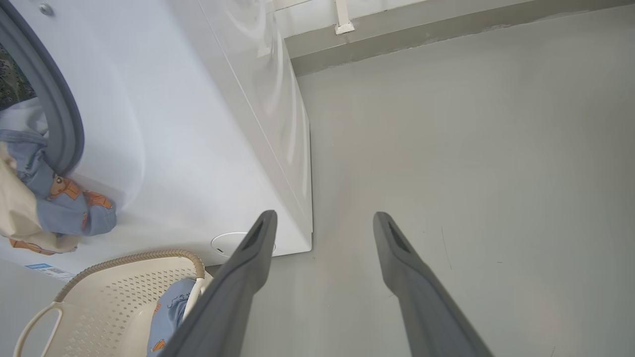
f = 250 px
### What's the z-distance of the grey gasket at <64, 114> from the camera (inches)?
8.8 inches

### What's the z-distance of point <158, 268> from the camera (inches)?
15.5 inches

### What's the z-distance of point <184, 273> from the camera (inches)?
15.7 inches

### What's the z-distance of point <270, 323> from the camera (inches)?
15.4 inches

